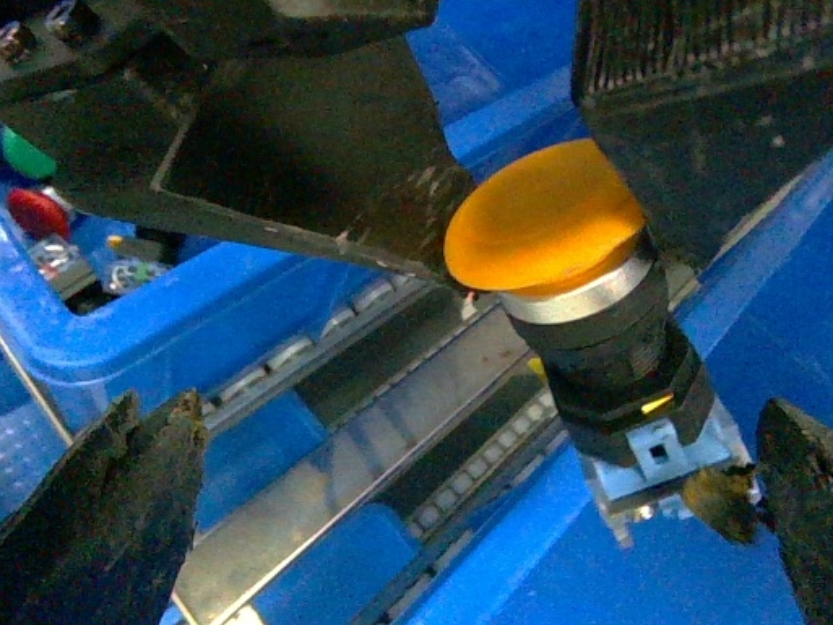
> Does the hand's line of travel pass the yellow button at (557,219) at a distance of 0.5 inches or less?
No.
